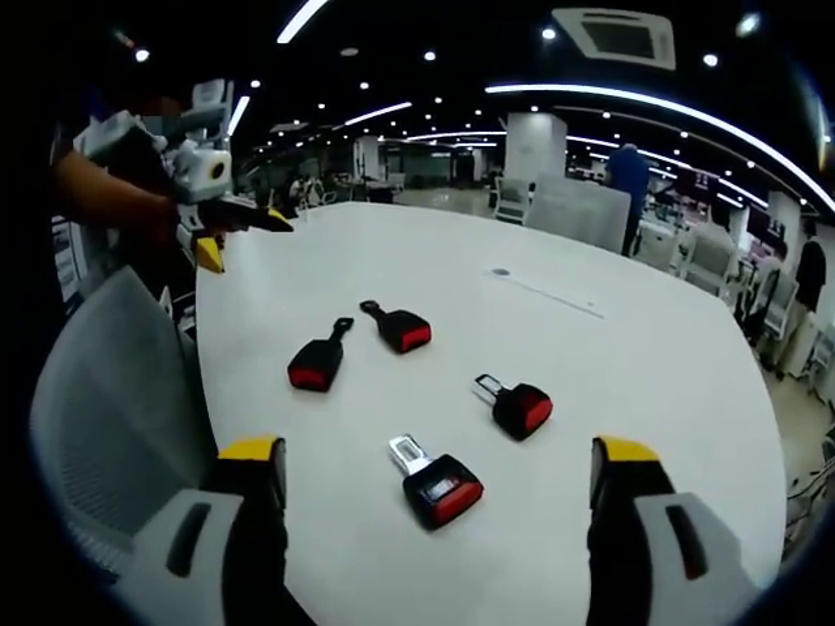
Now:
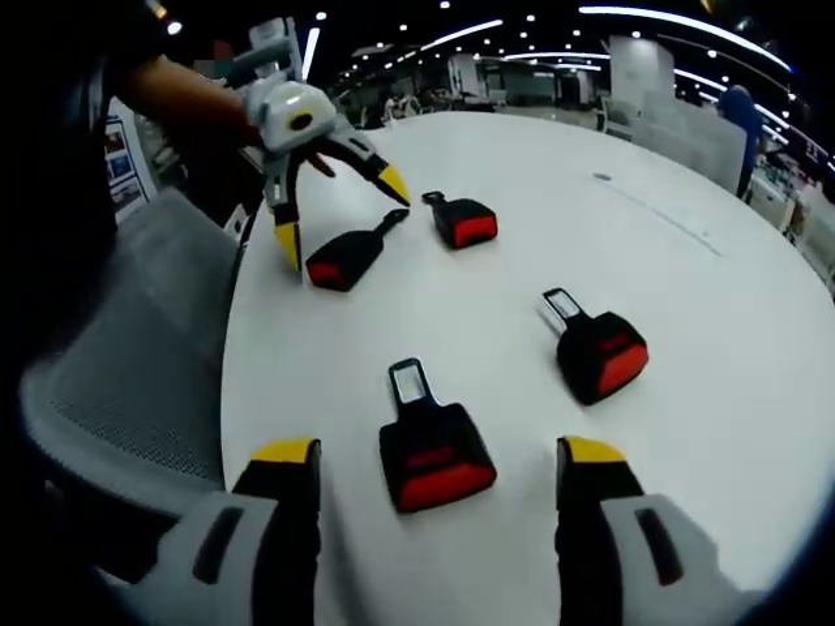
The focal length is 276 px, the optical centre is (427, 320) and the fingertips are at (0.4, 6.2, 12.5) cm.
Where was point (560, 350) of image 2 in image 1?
[494, 413]
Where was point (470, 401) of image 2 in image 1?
[447, 454]
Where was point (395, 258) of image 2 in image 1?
[357, 363]
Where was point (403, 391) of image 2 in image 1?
[405, 456]
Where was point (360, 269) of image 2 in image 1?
[333, 373]
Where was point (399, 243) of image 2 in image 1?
[355, 349]
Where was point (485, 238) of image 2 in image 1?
[423, 342]
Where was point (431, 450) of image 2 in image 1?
[443, 482]
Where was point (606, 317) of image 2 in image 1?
[520, 387]
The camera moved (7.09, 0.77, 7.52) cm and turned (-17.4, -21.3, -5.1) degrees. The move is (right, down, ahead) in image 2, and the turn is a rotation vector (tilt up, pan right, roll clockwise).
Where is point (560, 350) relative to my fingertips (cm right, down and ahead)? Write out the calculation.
Same point in image 1: (494, 413)
Lens distortion: too large to triangulate
Depth ≈ 15.3 cm
Right of the camera ≈ 8.0 cm
Down from the camera ≈ 1.8 cm
Offset = (right, down, depth) - fingertips = (8.0, 1.8, 15.3) - (0.4, 6.2, 12.5) = (7.6, -4.4, 2.8) cm
Would the fingertips close on that exact spot? no
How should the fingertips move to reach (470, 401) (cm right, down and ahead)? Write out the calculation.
Same point in image 1: (447, 454)
Lens distortion: small
With the camera's turn undone = (447, 454) rotated by (17.4, 21.3, 5.1) degrees = (542, 374)
Disparity in x = 542 - 470 = 72 px
Pixels from centre = 542 - 427 = 115 px
Depth = (focal length * move right - pixels from centre * move ahead) / disparity = (276 * 7.09 - 115 * 7.52) / 72 = (1956.84 - 864.8) / 72 = 1092.04 / 72 = 15.2 cm
Right of the camera ≈ 2.5 cm
Down from the camera ≈ 4.7 cm
Offset = (right, down, depth) - fingertips = (2.5, 4.7, 15.2) - (0.4, 6.2, 12.5) = (2.1, -1.5, 2.7) cm
Would the fingertips close on that exact spot? no
